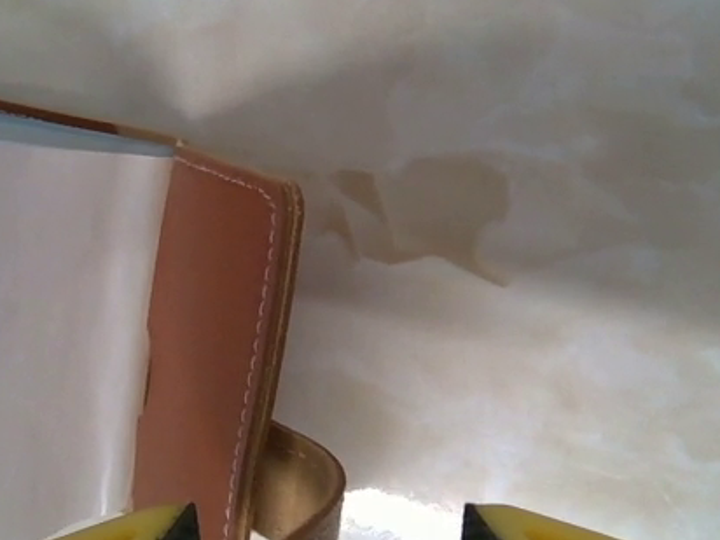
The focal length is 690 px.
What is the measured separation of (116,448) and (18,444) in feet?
0.09

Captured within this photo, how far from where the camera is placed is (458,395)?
0.16 m

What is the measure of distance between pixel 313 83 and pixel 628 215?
0.250ft

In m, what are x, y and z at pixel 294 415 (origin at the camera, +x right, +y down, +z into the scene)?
(-0.017, 0.036, 0.172)

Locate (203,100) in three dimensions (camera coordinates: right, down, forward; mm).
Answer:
(-39, -42, 170)

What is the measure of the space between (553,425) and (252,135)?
0.10 metres

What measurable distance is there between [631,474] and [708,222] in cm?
5.7

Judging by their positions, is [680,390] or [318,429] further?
[318,429]

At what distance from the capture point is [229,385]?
0.485 ft

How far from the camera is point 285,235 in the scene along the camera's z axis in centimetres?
14.2

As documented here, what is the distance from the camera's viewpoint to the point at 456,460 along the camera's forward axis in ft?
0.53

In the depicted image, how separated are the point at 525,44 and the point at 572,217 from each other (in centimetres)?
3.8

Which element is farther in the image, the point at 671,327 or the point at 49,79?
the point at 49,79

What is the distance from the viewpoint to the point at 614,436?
153 millimetres

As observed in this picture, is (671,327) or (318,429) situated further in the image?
(318,429)

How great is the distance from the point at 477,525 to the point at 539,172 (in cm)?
8.8

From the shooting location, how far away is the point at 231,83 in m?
0.17

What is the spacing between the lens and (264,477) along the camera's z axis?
5.97 inches

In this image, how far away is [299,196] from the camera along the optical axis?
161mm

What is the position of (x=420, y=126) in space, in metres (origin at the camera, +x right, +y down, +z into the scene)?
(0.013, -0.032, 0.157)

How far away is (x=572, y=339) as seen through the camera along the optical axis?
15.3cm
